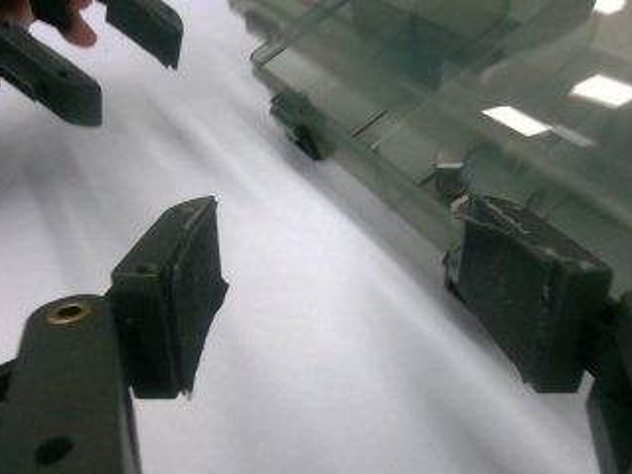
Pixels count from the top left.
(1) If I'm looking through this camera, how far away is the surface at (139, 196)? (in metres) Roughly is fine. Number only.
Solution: 0.25
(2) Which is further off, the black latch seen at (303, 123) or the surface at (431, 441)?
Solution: black latch seen at (303, 123)
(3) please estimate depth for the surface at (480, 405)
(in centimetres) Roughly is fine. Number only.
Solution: 14
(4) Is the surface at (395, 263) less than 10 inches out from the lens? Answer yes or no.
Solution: Yes
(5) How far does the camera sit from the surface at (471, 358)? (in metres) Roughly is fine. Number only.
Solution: 0.15
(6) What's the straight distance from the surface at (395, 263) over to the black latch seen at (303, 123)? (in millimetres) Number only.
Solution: 76
